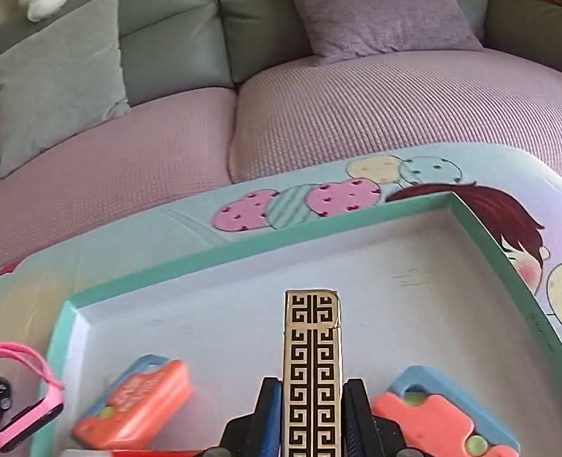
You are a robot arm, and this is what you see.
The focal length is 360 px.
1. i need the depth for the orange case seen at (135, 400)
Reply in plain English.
The orange case seen at (135, 400) sits about 0.152 m away.
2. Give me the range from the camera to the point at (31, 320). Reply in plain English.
It's about 0.273 m away.
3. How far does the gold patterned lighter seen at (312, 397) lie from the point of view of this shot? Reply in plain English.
Estimated at 0.099 m.
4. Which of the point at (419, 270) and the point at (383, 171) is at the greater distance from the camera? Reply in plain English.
The point at (383, 171) lies farther out.
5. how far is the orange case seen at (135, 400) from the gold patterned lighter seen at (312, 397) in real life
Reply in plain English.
Somewhere around 0.102 m.
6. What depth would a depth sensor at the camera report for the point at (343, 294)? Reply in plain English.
Maybe 0.216 m.
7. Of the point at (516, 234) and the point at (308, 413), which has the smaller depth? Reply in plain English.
The point at (308, 413), it seems.
